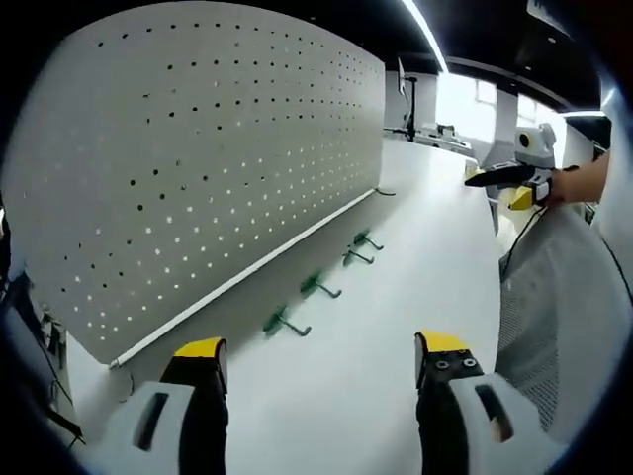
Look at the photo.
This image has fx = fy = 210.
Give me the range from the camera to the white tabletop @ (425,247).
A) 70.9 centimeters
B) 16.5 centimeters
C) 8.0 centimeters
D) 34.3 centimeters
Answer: D)
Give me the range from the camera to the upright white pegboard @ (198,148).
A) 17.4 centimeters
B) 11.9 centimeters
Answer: A)
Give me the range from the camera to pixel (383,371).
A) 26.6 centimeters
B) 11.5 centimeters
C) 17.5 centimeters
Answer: C)
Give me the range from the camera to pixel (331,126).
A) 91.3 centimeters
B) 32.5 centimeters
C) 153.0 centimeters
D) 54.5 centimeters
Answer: B)
